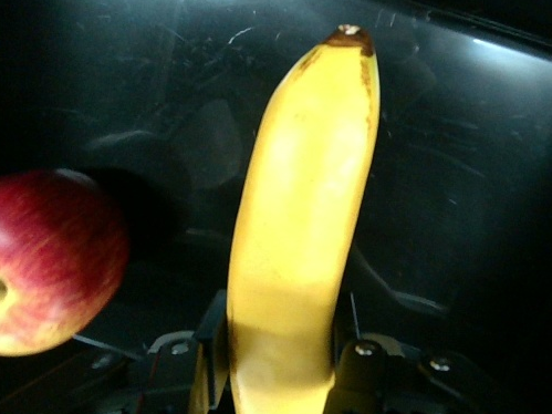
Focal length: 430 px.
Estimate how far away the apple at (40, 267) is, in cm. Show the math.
Real size ≈ 7.0 cm
Endpoints: (40, 169), (40, 350)
Size in the image = 350 - 169 = 181 px
Depth = focal length · real size / size in the image = 430 · 7.0 / 181 = 16.6 cm
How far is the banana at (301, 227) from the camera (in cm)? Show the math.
Real size ≈ 3.6 cm
Endpoints: (238, 216), (352, 237)
Size in the image = √((352 - 238)² + (237 - 216)²) = 116 px
Depth = focal length · real size / size in the image = 430 · 3.6 / 116 = 13.3 cm
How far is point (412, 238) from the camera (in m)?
0.201
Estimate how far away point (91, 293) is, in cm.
16.6
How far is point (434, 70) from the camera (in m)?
0.178
